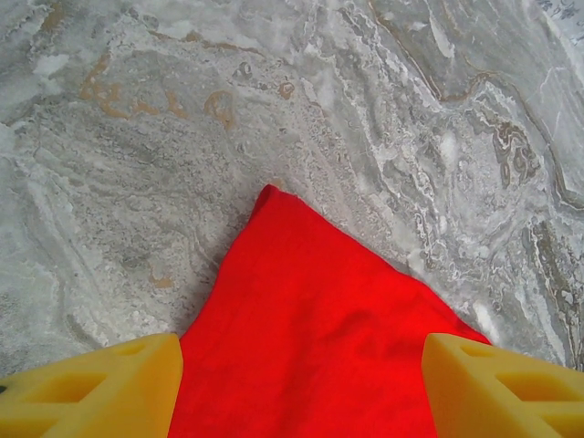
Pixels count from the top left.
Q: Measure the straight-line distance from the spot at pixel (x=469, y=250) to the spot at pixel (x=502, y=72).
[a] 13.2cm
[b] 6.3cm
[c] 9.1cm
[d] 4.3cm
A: [a] 13.2cm
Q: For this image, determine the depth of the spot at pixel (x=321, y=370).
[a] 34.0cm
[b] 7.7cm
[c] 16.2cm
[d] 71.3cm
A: [c] 16.2cm
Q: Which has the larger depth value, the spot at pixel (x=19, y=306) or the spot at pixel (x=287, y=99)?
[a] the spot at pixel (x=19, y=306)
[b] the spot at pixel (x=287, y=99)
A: [b] the spot at pixel (x=287, y=99)
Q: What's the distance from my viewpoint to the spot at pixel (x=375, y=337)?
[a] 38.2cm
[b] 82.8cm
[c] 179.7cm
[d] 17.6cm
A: [d] 17.6cm
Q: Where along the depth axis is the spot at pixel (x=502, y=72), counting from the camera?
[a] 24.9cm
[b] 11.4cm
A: [a] 24.9cm
